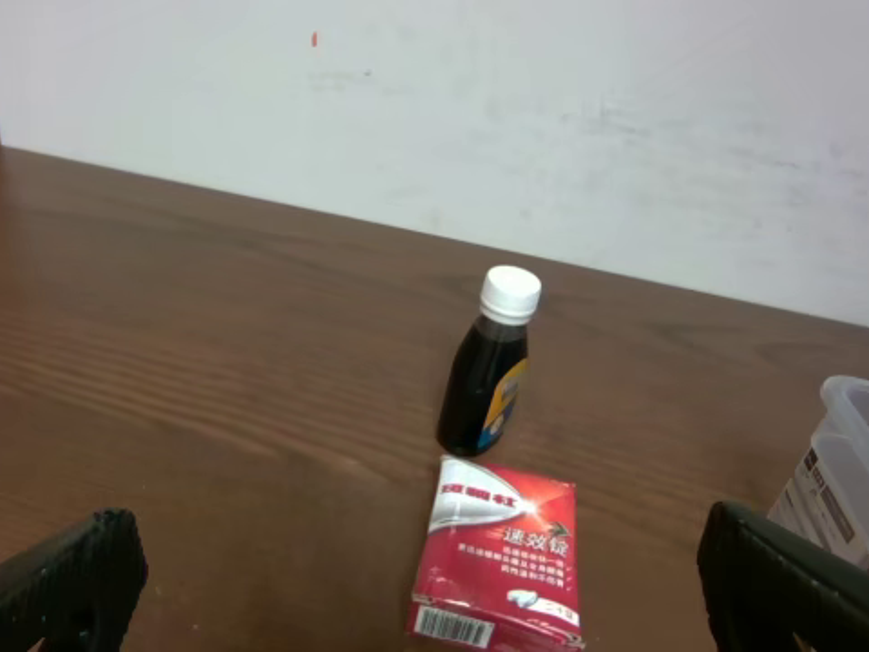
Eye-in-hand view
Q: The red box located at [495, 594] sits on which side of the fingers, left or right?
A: Right.
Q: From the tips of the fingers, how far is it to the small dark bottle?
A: 23.0 centimetres.
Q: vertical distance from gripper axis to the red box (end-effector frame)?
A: 12.9 centimetres down.
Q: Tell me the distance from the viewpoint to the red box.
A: 23.6 centimetres.
